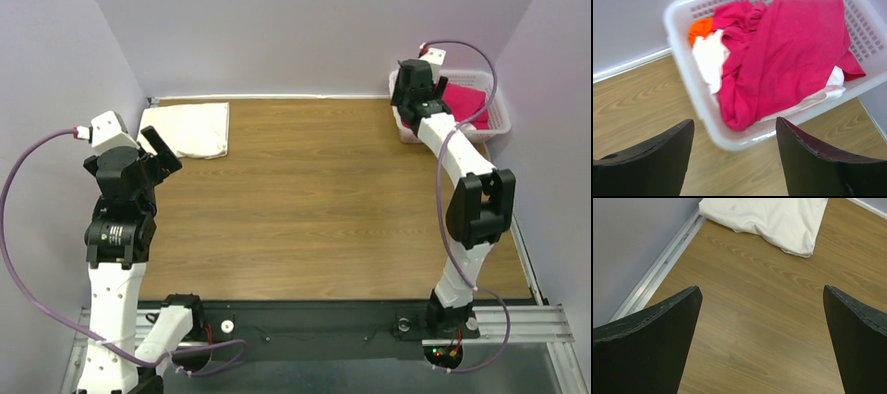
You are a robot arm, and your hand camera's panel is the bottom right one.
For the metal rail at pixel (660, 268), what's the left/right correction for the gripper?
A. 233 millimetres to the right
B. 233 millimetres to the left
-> B. 233 millimetres to the left
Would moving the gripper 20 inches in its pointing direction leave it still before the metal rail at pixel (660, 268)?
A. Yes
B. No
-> B. No
